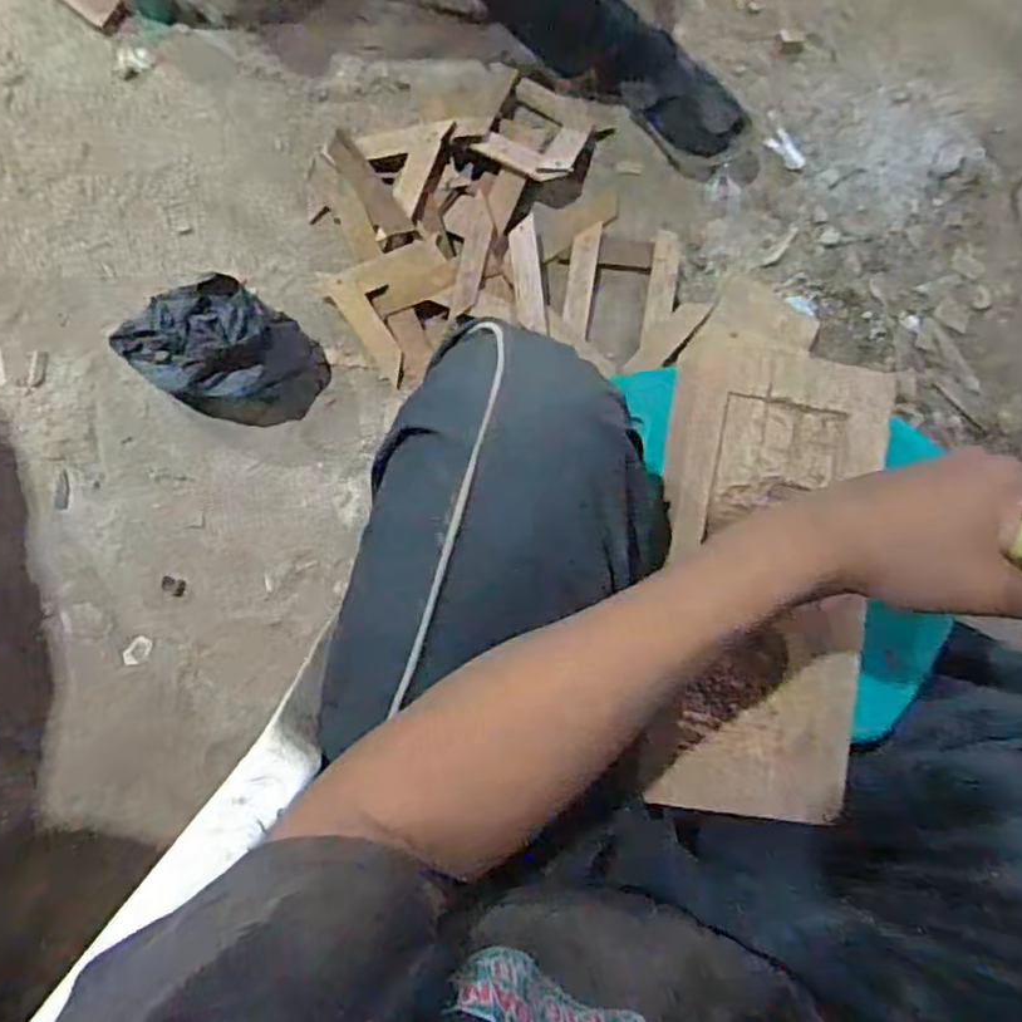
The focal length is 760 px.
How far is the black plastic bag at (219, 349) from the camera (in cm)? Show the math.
Opposite edges: (150, 299), (308, 410)
Real size ≈ 23.7 cm
Size in pixels = √((308 − 150)² + (410 − 299)²) = 193 px
Depth = focal length × real size ÷ size in pixels = 760 × 23.7 ÷ 193 = 93.3 cm
